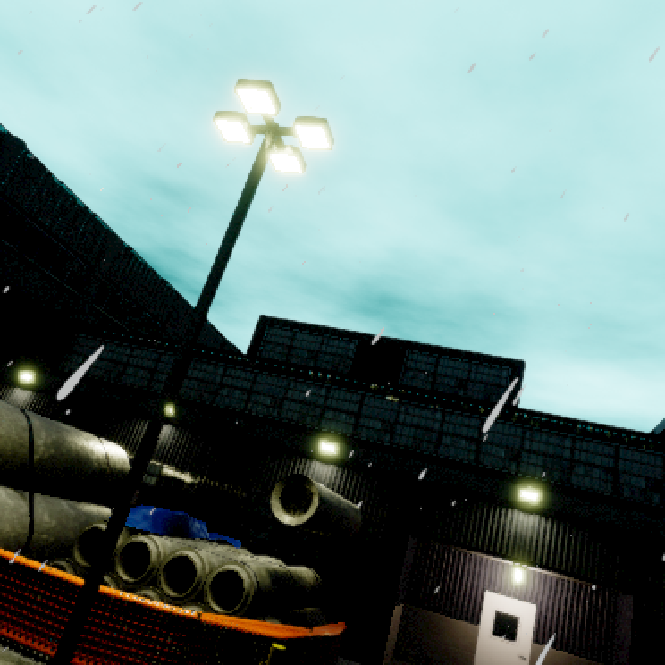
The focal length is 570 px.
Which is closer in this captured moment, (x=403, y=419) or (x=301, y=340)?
(x=403, y=419)

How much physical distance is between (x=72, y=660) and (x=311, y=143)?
9589mm

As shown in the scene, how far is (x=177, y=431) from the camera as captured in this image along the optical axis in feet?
65.0

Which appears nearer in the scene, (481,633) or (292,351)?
(481,633)

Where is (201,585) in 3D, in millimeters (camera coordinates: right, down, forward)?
(-2622, 5114, 12025)

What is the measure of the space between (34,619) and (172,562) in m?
3.48

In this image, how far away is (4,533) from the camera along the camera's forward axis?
12398mm

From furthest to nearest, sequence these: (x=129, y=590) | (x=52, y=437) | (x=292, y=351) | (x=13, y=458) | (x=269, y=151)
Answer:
(x=292, y=351) → (x=52, y=437) → (x=13, y=458) → (x=129, y=590) → (x=269, y=151)

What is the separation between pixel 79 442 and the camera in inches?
625

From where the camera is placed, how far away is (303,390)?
1945cm

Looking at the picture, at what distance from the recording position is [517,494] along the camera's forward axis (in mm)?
16449

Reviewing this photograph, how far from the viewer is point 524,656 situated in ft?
54.6

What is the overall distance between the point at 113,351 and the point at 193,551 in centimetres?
1158

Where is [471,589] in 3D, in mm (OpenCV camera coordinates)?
(4288, 7810, 17624)

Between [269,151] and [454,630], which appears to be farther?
[454,630]

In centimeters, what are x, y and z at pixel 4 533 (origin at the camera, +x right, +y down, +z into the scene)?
(-672, 412, 1240)

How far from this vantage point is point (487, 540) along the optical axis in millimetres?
16182

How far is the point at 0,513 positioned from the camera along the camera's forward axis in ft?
40.7

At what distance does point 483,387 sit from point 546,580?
669cm

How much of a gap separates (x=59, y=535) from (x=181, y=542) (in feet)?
9.38

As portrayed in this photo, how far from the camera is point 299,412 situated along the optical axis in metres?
19.2

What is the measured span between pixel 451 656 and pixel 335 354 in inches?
433

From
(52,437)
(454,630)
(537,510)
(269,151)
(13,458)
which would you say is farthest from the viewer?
(454,630)
